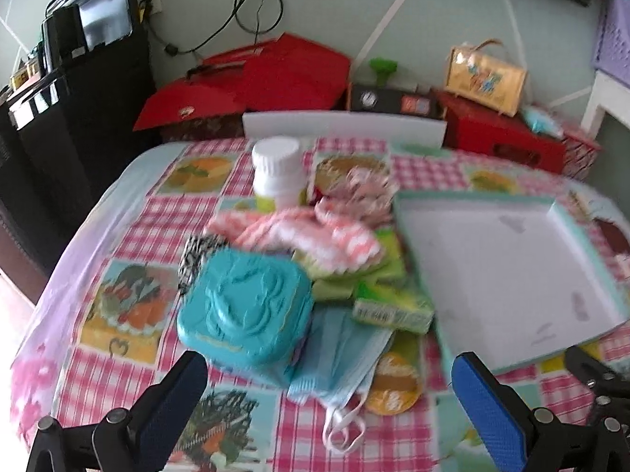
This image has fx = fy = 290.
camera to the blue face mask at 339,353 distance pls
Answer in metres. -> 0.219 m
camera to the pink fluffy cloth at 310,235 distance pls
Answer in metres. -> 0.260 m
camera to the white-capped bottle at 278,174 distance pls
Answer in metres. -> 0.270 m
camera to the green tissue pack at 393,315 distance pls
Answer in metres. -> 0.220 m
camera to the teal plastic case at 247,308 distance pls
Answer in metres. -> 0.169 m
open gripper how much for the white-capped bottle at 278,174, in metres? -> 0.053 m
